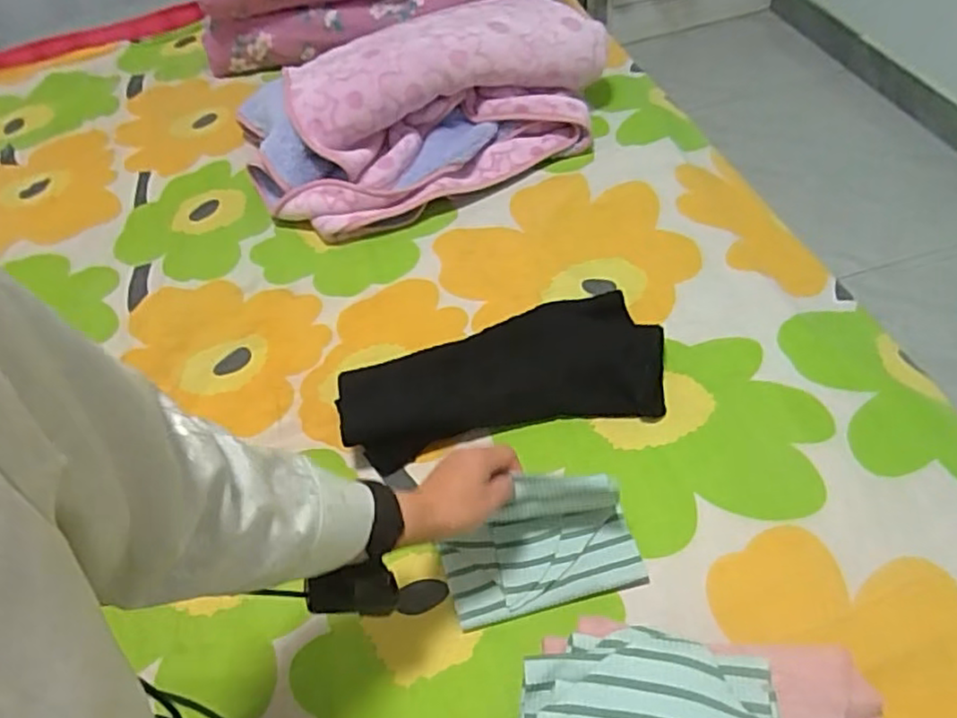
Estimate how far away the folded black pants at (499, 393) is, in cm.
75.2
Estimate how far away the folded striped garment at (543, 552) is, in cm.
61.2
